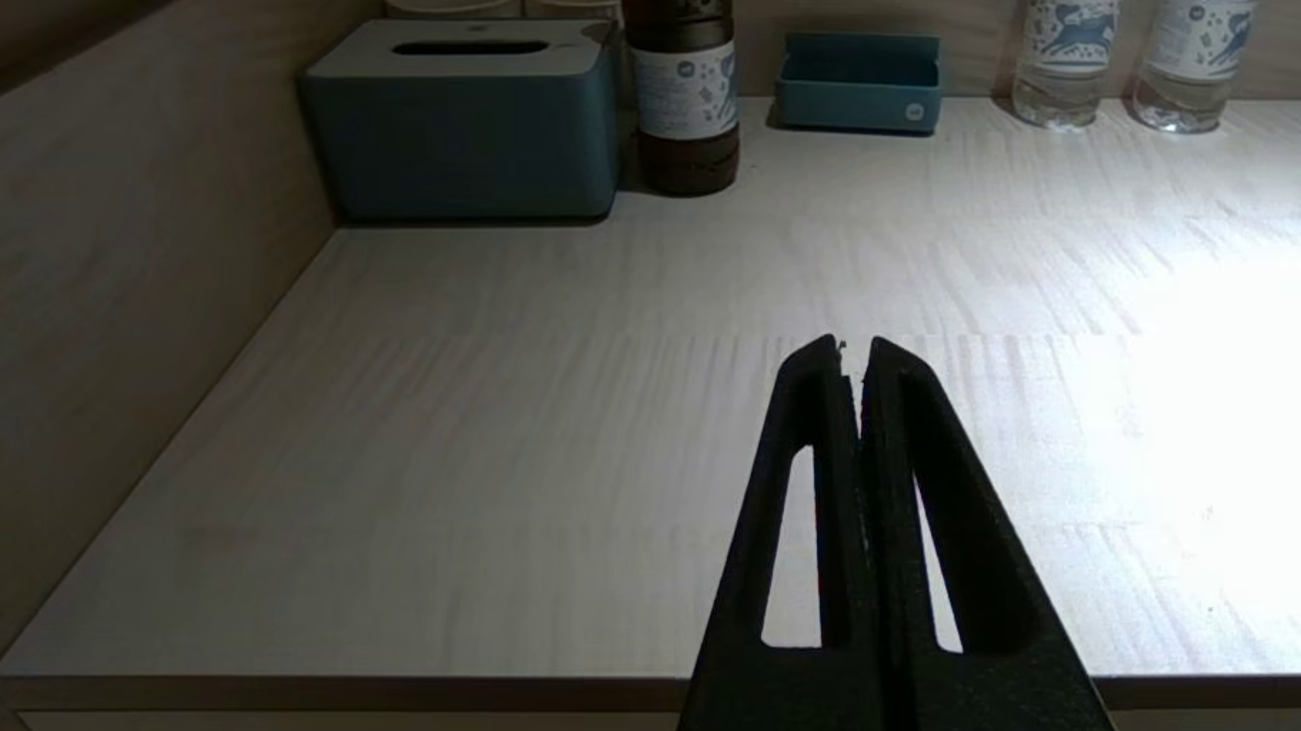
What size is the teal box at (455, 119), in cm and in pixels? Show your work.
True size ~ 16.9 cm
Endpoints: (309, 121), (616, 117)
Size in the image = sqrt((616 - 309)**2 + (121 - 117)**2) = 307 px
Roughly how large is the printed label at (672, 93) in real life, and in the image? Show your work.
True size ~ 5.8 cm
Endpoints: (636, 96), (734, 89)
Size in the image = sqrt((734 - 636)**2 + (96 - 89)**2) = 98 px
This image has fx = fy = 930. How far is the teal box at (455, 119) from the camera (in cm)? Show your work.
Depth = focal length * true size / size in the image = 930 * 16.9 / 307 = 51.2 cm
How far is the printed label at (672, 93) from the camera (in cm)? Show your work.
Depth = focal length * true size / size in the image = 930 * 5.8 / 98 = 55.0 cm
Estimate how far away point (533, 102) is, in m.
0.508
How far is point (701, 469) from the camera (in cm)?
39.1
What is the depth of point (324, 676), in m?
0.312
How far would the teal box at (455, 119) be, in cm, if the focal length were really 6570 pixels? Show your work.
Depth = focal length * true size / size in the image = 6570 * 16.9 / 307 = 361.7 cm
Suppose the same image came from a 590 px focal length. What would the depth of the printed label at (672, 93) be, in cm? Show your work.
Depth = focal length * true size / size in the image = 590 * 5.8 / 98 = 34.9 cm
